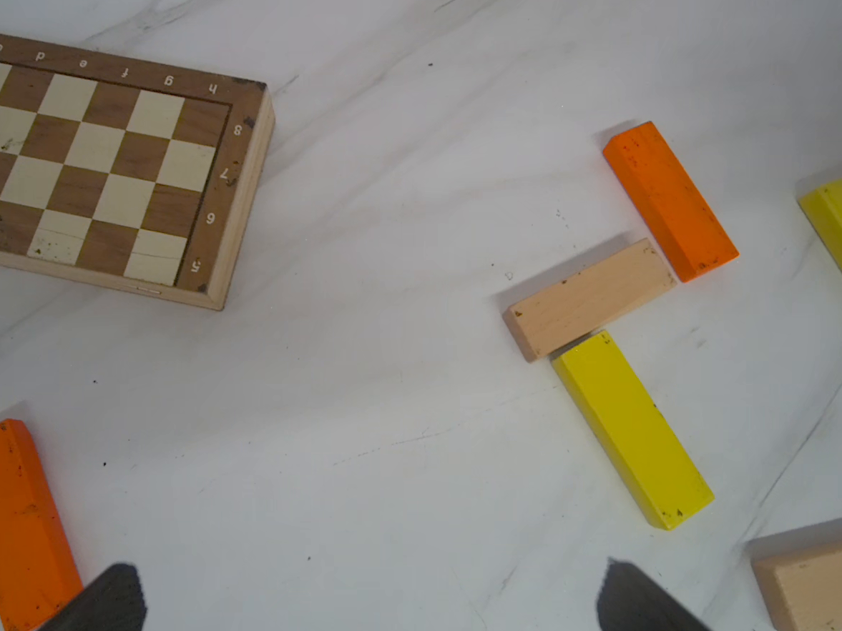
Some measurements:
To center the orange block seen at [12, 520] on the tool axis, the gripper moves 0.166 meters to the left and 0.089 meters down.
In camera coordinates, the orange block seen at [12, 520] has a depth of 0.222 meters.
